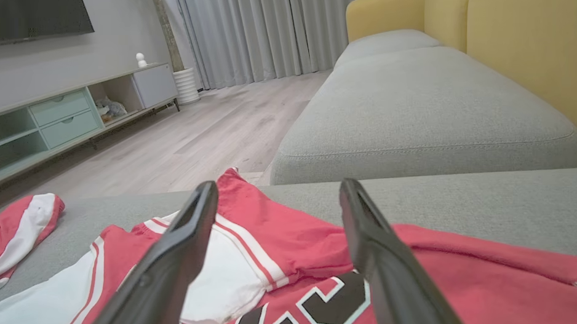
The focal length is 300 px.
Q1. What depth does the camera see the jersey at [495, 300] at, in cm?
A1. around 17.6 cm

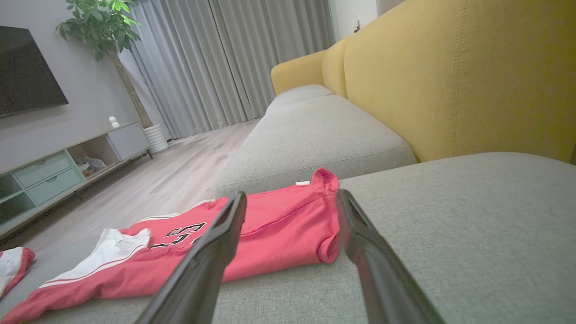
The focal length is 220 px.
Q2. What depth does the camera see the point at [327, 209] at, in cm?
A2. around 25.4 cm

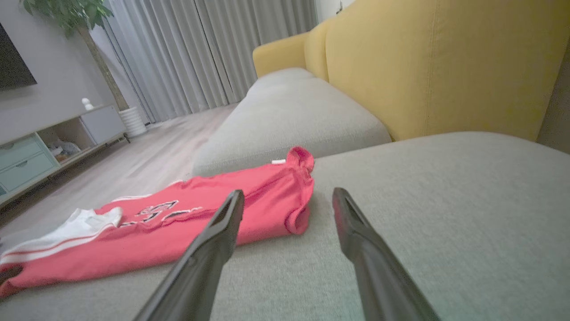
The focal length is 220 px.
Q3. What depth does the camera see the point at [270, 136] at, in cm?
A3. around 59.8 cm

